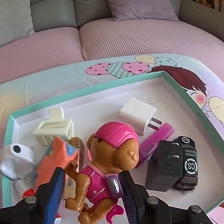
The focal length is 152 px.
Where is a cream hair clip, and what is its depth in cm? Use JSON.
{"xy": [53, 127], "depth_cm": 20.8}
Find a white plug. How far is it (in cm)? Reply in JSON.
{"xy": [137, 114], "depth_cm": 19.6}
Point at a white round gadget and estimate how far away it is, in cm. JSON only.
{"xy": [15, 158], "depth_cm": 15.7}
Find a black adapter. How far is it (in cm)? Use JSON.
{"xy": [163, 167], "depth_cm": 12.5}
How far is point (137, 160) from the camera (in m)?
0.10
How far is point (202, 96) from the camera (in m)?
0.23
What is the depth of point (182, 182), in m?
0.14
